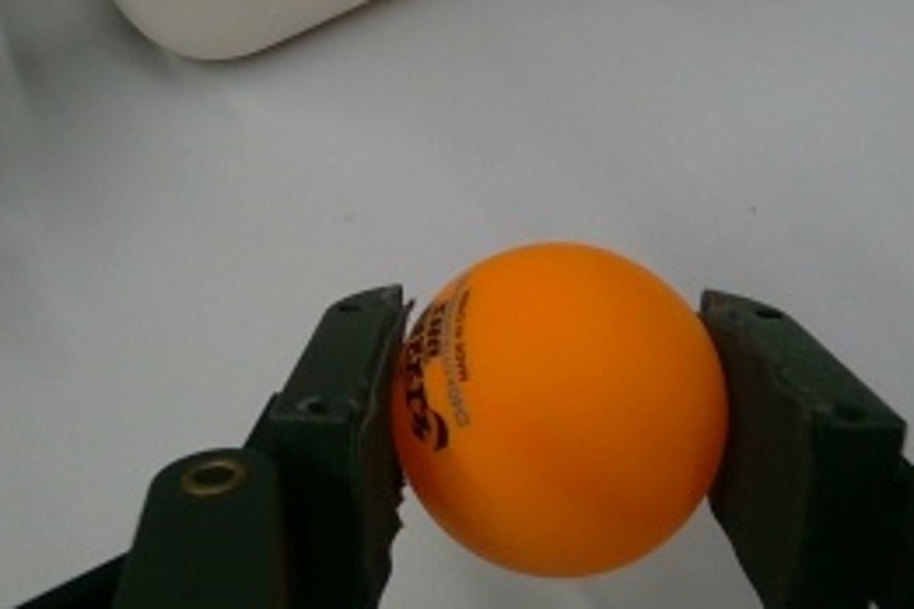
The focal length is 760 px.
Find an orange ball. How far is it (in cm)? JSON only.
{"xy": [562, 404], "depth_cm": 7.5}
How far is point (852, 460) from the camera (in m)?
0.07
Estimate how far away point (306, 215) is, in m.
0.21
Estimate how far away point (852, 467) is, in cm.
6.9
